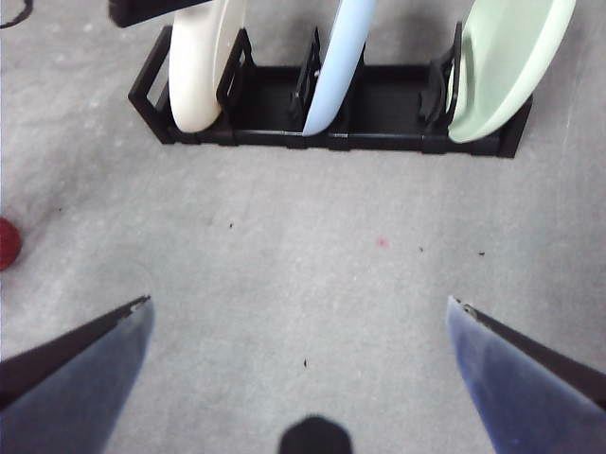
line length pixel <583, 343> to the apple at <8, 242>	551mm.
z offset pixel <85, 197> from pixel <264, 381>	134mm.
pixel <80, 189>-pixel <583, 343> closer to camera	Pixel <583, 343>.
